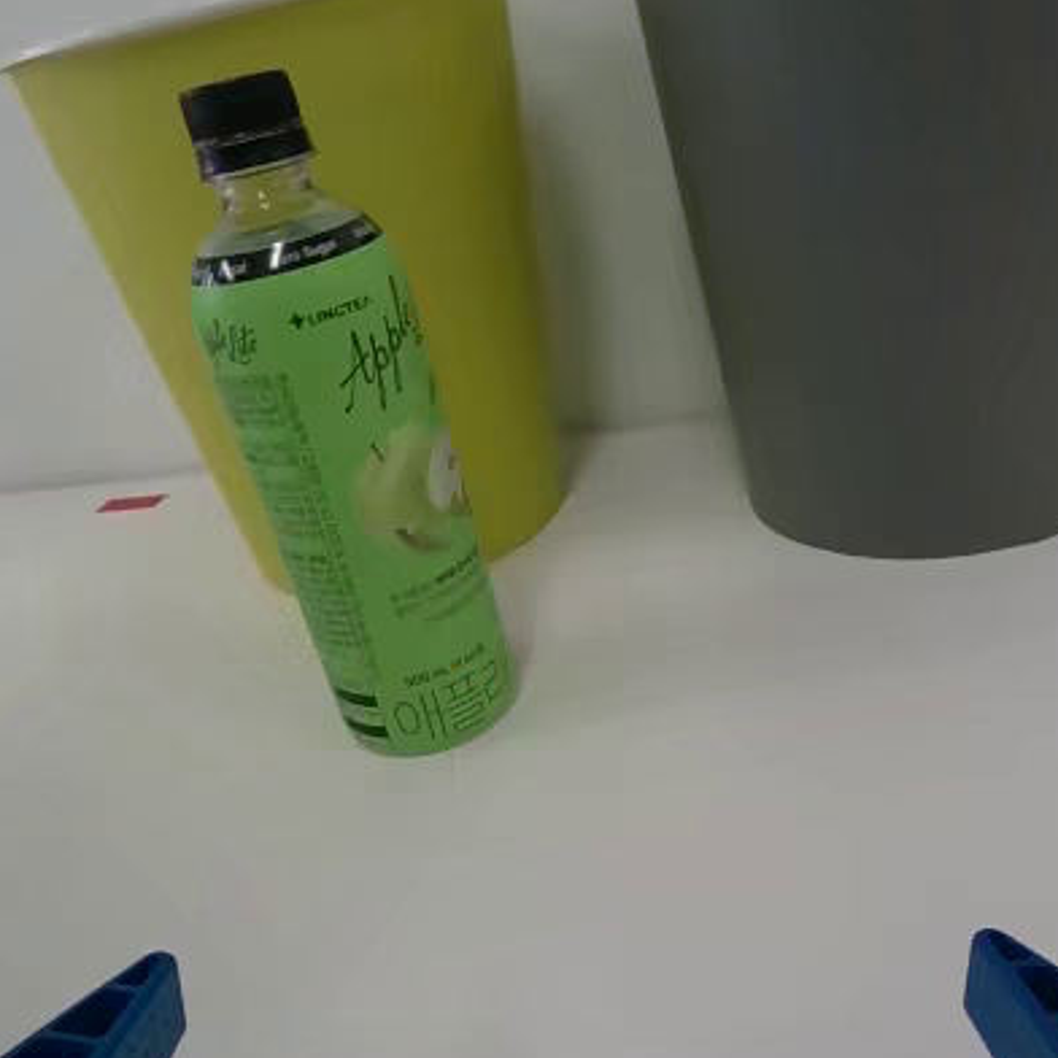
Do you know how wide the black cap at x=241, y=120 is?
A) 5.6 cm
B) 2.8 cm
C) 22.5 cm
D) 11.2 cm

B

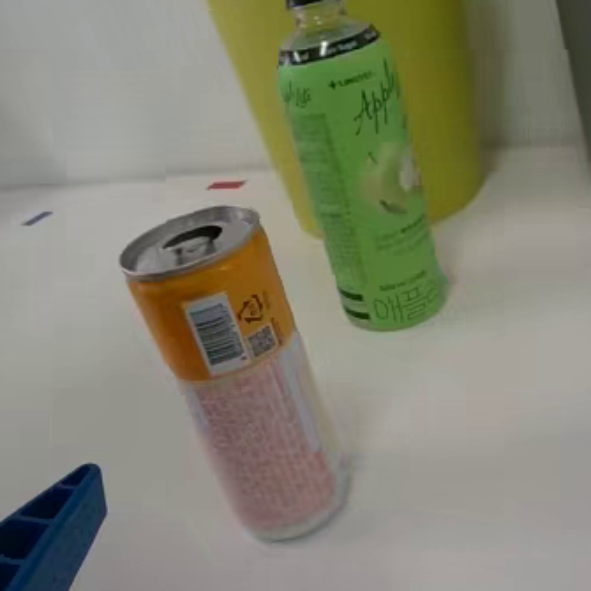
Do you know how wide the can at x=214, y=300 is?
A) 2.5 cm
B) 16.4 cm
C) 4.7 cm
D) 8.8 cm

C

